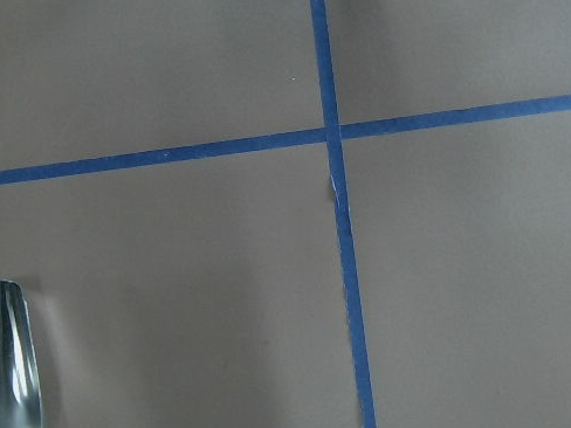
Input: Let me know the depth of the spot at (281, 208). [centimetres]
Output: 37.5 cm
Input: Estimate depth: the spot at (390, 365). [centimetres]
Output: 37.2 cm
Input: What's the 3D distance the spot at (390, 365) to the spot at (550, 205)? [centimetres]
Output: 15.1 cm
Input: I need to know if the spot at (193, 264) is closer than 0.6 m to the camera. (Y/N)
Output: Y
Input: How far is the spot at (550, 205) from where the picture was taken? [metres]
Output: 0.369 m
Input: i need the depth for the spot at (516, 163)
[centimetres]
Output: 37.0 cm
